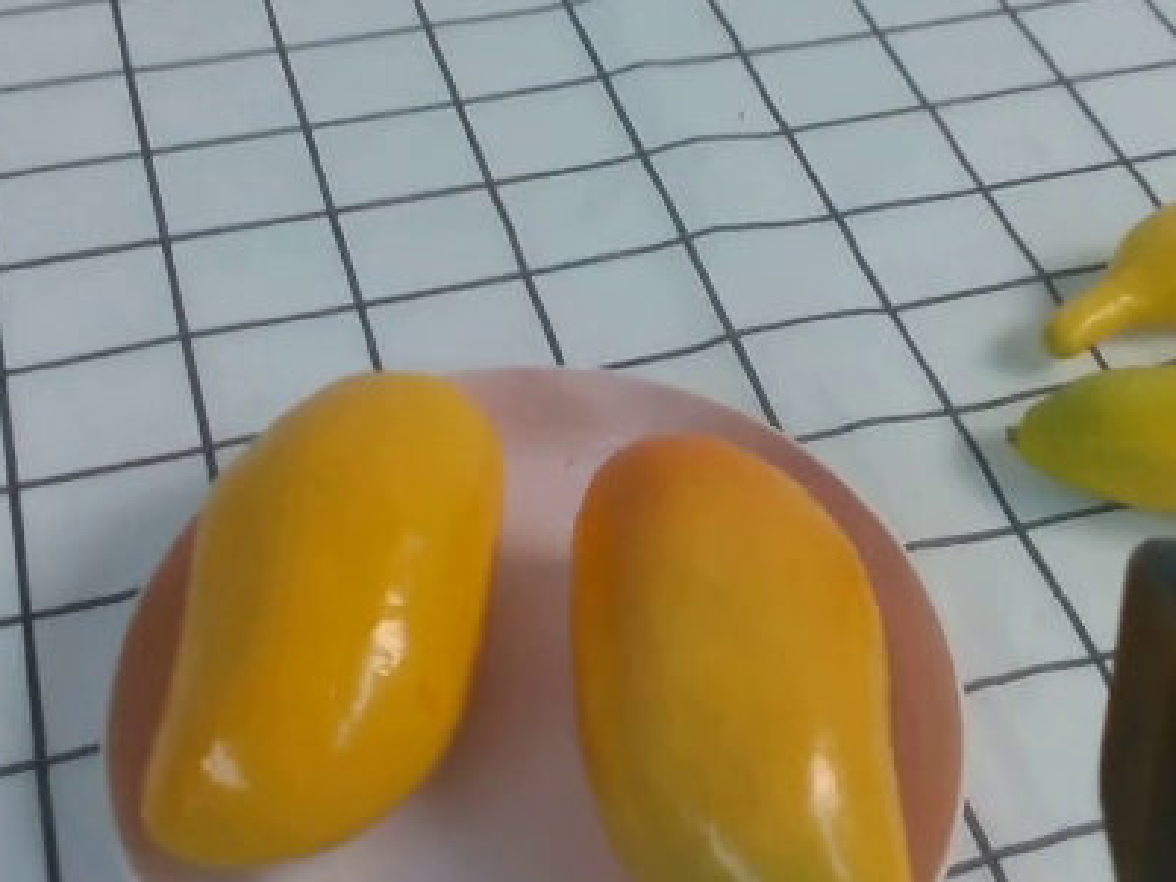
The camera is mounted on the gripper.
<question>Counting pixel columns from the left edge, does the mangoes come after the middle column?</question>
<answer>no</answer>
<question>Tapping the mangoes on its left edge sends it which way, away from the centre or toward the centre of the image?</question>
<answer>toward the centre</answer>
